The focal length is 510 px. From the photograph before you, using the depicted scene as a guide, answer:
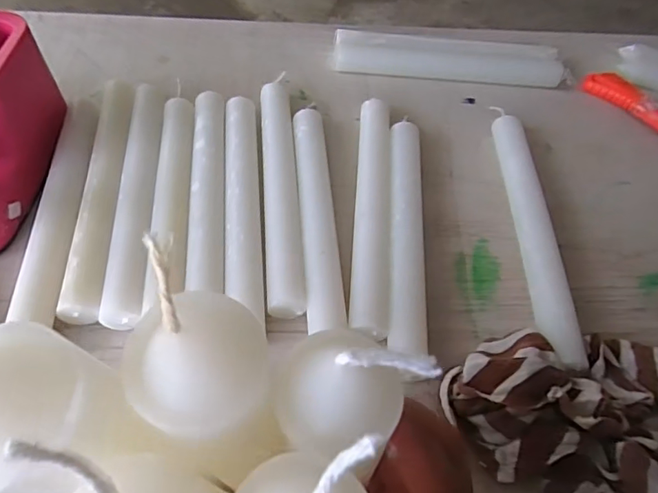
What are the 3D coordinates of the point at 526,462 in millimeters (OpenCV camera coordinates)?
(130, 141, 333)

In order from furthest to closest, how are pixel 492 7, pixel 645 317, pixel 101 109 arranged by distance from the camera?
pixel 492 7 → pixel 101 109 → pixel 645 317

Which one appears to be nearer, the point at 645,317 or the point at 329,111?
the point at 645,317

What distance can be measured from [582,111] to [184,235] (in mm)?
436

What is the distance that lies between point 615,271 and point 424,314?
0.619 ft

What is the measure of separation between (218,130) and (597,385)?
0.37 meters

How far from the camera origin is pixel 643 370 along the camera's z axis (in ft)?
1.22

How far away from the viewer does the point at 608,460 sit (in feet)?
1.09

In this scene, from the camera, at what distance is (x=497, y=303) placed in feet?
1.35

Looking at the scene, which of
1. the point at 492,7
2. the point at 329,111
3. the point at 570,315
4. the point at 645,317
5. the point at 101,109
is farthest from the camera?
the point at 492,7

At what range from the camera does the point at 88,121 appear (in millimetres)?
466

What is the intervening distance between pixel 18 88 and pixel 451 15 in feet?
6.33

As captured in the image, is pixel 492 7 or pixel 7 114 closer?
pixel 7 114

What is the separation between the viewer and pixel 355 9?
71.49 inches

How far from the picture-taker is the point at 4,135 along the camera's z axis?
15.32 inches

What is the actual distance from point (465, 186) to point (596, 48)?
0.28m

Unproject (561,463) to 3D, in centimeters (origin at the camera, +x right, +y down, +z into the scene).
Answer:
(15.2, 14.2, 33.3)

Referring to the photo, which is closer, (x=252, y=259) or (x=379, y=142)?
(x=252, y=259)

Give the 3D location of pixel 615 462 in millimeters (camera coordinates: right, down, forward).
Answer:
(185, 140, 328)

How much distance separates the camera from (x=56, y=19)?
0.60 m

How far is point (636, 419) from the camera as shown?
0.35 meters

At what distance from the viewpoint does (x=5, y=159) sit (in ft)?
1.30

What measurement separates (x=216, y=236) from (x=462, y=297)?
0.672 ft
